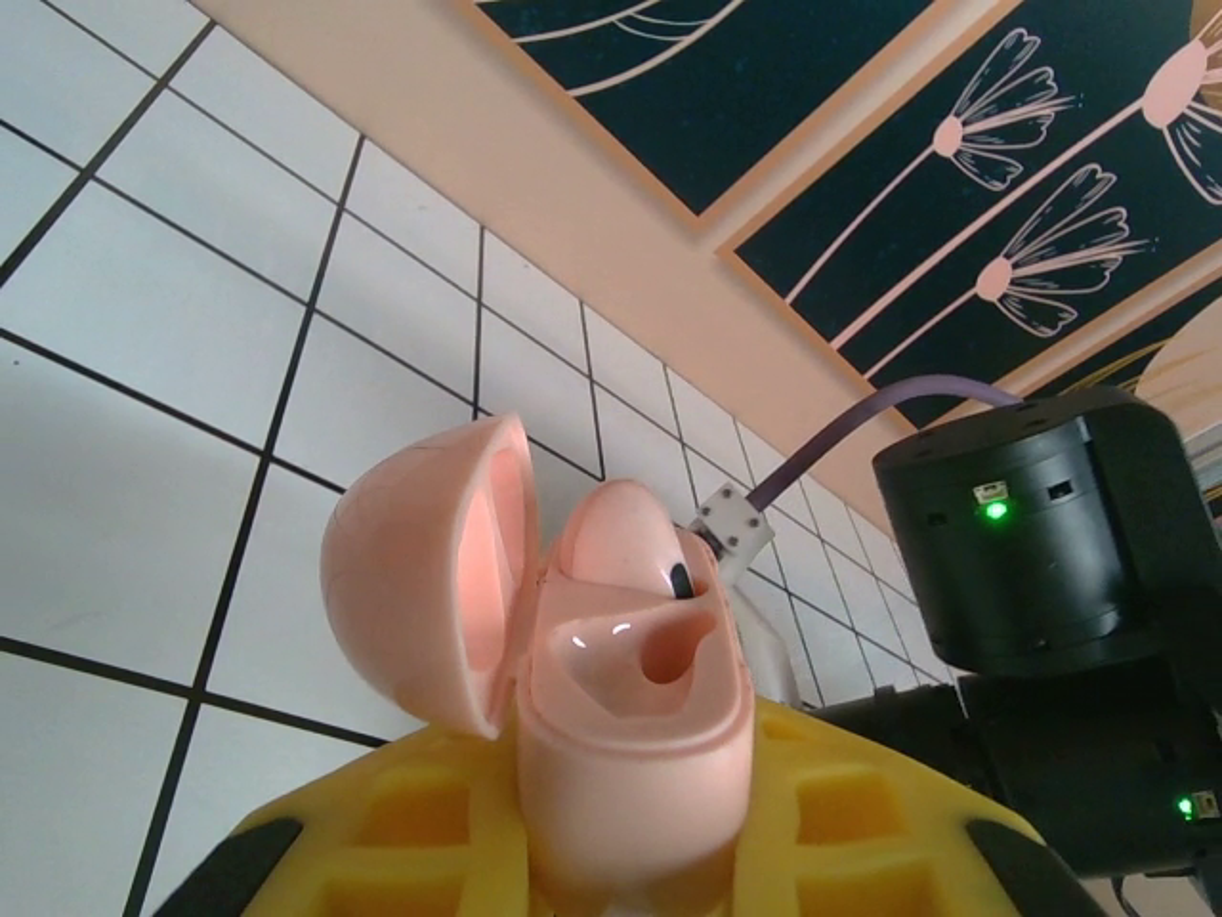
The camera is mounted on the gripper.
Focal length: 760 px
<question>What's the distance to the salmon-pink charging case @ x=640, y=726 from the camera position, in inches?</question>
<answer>2.4 in</answer>
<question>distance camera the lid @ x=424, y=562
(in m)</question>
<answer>0.064 m</answer>
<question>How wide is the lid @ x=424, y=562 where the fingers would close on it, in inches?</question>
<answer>0.9 in</answer>
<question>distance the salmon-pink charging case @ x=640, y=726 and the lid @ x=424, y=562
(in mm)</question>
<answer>22 mm</answer>
